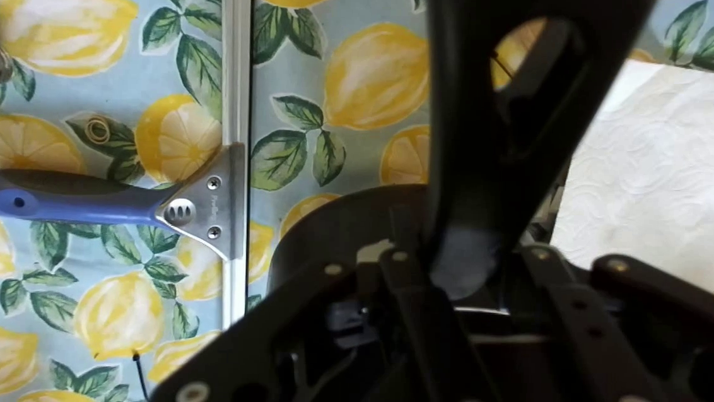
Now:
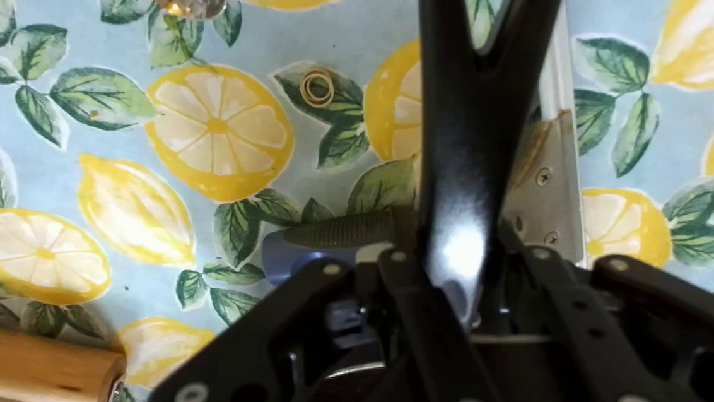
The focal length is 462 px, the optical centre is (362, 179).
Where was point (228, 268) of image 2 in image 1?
[45, 272]
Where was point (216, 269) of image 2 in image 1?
[34, 274]
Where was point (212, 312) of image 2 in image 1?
[33, 315]
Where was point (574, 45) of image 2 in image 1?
[272, 101]
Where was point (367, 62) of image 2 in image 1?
[133, 111]
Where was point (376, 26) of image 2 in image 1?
[137, 87]
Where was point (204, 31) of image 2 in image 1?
[7, 90]
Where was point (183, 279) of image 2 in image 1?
[4, 288]
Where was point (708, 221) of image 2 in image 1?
hidden
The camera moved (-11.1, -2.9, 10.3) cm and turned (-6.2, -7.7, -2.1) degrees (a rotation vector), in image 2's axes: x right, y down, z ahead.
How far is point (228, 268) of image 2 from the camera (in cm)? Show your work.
Match in image 1: (45, 272)
Lens distortion: small
Without the rotation = (45, 272) rotated by (6.2, 7.7, 2.1) degrees = (131, 206)
Disparity in x = 131 − 228 = -97 px
Pixels from centre = 131 − 362 = -231 px
Depth = (focal length × move right − pixels from centre × move ahead) ÷ disparity = (462 × (-11.1) − (-231) × 10.3) ÷ (-97) = (-5128.2 − (-2379.3)) ÷ (-97) = -2748.9 ÷ (-97) = 28.3 cm
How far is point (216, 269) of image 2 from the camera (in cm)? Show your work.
Match in image 1: (34, 274)
Lens distortion: small
Without the rotation = (34, 274) rotated by (6.2, 7.7, 2.1) degrees = (121, 208)
Disparity in x = 121 − 216 = -95 px
Pixels from centre = 121 − 362 = -241 px
Depth = (focal length × move right − pixels from centre × move ahead) ÷ disparity = (462 × (-11.1) − (-241) × 10.3) ÷ (-95) = (-5128.2 − (-2482.3)) ÷ (-95) = -2645.9 ÷ (-95) = 27.9 cm
